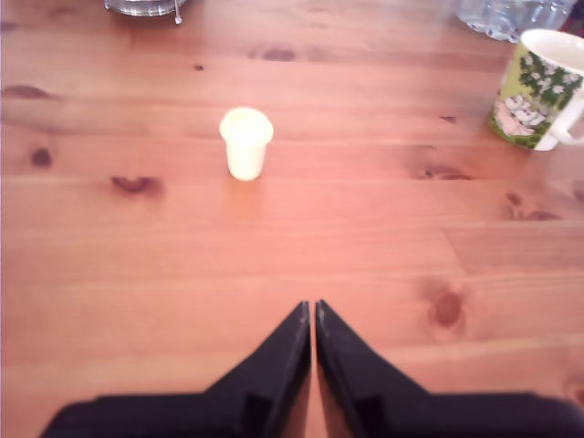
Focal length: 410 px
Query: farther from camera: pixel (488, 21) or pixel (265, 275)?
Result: That would be pixel (488, 21).
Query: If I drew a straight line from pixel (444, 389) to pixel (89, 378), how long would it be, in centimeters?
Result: Best guess: 17.8 cm.
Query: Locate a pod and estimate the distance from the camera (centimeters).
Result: (245, 142), 27.9 cm
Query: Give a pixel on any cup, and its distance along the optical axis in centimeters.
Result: (539, 88), 35.3 cm
